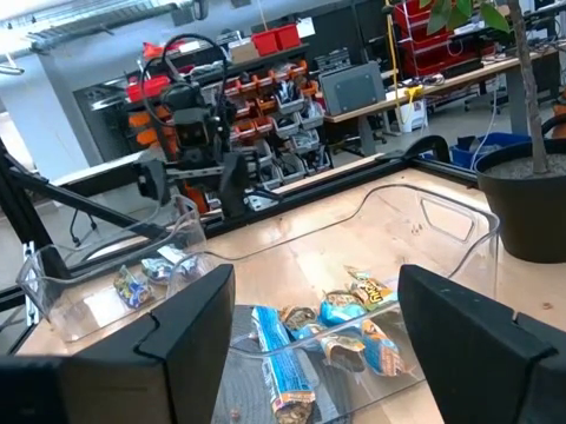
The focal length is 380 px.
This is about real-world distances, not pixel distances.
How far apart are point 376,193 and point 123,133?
485.3 cm

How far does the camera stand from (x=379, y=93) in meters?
2.351

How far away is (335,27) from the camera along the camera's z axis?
4861mm

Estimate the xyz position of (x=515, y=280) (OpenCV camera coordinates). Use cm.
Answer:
(22.5, 6.7, 36.5)

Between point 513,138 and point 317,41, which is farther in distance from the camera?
point 317,41

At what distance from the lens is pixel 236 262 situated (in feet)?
1.988

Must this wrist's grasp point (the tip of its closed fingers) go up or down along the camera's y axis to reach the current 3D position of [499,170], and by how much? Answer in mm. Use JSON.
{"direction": "up", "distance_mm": 65}

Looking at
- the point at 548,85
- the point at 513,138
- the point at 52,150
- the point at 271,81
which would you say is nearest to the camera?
the point at 271,81

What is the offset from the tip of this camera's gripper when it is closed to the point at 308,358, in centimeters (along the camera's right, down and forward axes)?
(1.1, 10.3, 20.5)

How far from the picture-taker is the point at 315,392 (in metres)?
0.296

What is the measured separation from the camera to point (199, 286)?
0.288 feet

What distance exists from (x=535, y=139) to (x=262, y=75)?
2081 mm

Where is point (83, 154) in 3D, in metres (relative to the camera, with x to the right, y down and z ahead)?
(-2.548, -0.729, 4.813)

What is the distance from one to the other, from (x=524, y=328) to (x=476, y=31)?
5.394 metres

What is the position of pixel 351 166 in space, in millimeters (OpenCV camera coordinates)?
(154, -101, 852)

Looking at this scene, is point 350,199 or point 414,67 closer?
point 350,199

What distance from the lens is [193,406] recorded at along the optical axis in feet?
0.230

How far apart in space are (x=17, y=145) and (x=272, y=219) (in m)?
4.992

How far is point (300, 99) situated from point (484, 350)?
7.557 feet

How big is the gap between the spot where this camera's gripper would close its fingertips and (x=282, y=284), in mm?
391

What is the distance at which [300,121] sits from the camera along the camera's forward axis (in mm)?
2284

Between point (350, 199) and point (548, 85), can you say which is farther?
point (548, 85)

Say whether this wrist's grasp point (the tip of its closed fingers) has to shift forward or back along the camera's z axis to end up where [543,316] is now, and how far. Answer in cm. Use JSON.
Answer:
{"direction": "forward", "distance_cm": 20.4}

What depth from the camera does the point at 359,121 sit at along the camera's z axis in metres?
2.506

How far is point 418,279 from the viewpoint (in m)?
0.094

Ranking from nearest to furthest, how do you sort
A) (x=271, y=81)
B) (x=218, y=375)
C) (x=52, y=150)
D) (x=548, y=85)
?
(x=218, y=375), (x=271, y=81), (x=548, y=85), (x=52, y=150)

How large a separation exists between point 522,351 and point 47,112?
555.0 centimetres
